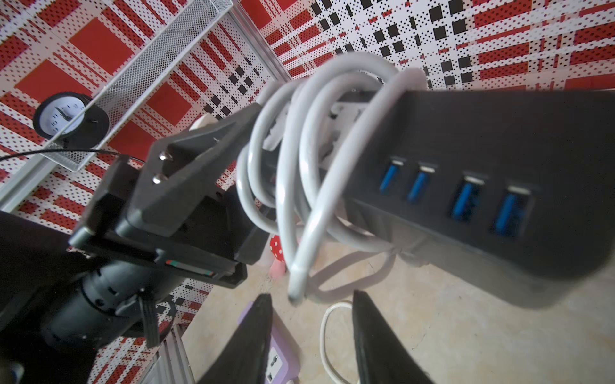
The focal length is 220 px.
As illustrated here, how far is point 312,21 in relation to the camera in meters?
0.51

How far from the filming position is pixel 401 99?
78 mm

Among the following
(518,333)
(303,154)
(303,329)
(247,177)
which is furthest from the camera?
(303,329)

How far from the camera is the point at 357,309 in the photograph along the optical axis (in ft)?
0.28

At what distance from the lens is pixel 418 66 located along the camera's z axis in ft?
1.54

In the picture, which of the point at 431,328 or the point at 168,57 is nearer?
the point at 431,328

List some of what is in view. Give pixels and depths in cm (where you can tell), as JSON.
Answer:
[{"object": "strip", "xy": [482, 133], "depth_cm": 5.9}, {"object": "white cord", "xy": [299, 149]}]

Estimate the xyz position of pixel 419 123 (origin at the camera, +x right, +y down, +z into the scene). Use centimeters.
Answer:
(3.6, -2.0, 7.0)

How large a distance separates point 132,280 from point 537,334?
0.38m

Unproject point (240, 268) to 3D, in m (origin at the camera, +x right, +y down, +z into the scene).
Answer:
(-0.052, 0.056, 0.161)

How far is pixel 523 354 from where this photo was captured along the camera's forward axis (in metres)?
0.23

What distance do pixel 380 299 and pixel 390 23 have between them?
0.48 m

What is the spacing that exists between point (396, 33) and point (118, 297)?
21.88 inches

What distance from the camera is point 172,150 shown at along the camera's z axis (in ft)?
0.44

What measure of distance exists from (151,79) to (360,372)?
1.980 feet

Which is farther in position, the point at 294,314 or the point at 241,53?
the point at 241,53

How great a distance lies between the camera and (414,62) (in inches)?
18.48

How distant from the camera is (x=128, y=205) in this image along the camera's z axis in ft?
0.35
